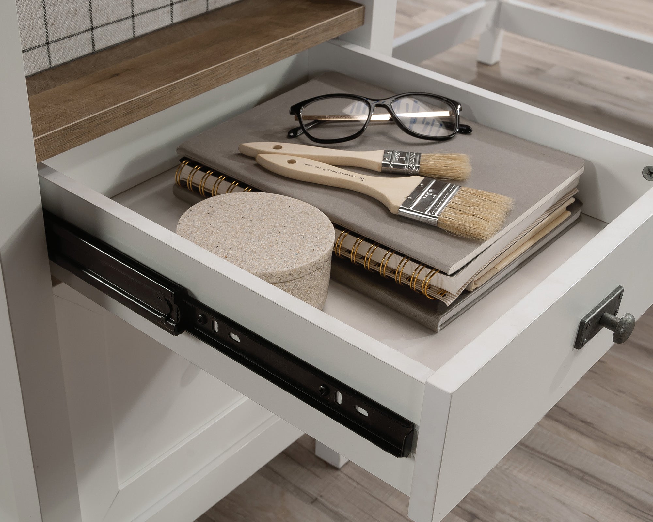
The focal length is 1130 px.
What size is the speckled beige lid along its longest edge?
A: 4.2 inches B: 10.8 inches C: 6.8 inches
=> A
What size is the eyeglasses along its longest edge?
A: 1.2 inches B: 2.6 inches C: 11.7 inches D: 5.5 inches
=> D
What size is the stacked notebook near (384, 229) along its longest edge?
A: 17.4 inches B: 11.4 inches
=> B
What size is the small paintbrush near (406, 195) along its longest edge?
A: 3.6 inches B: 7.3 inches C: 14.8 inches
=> B
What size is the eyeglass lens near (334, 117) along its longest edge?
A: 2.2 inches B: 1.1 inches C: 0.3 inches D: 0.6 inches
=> A
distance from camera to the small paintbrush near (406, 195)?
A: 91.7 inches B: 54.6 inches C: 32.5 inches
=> C
